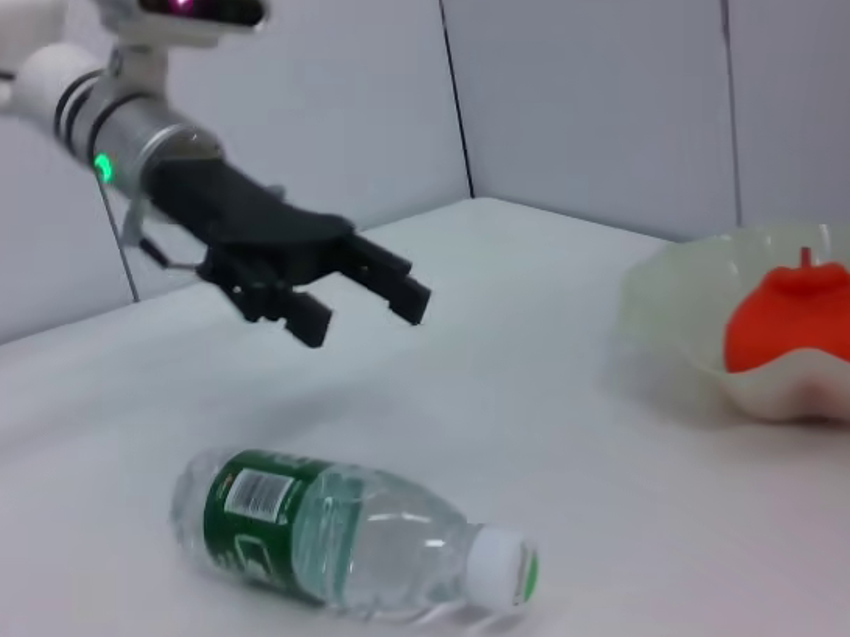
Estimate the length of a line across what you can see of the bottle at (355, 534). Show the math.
Real size ≈ 6.0 cm
Opposite edges: (336, 608), (372, 471)
Size in pixels = √((372 - 336)² + (608 - 471)²) = 142 px
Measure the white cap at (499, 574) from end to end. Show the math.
Real size ≈ 3.3 cm
Opposite edges: (488, 610), (514, 531)
Size in pixels = √((514 - 488)² + (610 - 531)²) = 83 px
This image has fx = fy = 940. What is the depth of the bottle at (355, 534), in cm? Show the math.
Distance from the camera = focal length · real size / size in pixels = 940 · 6.0 / 142 = 39.7 cm
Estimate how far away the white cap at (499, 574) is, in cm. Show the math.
Distance from the camera = focal length · real size / size in pixels = 940 · 3.3 / 83 = 37.4 cm
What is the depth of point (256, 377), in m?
0.705
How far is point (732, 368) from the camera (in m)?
0.504
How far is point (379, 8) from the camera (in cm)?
99.0
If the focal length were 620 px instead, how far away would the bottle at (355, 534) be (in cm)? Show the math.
Distance from the camera = focal length · real size / size in pixels = 620 · 6.0 / 142 = 26.2 cm
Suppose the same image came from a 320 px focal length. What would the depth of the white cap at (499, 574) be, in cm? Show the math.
Distance from the camera = focal length · real size / size in pixels = 320 · 3.3 / 83 = 12.7 cm
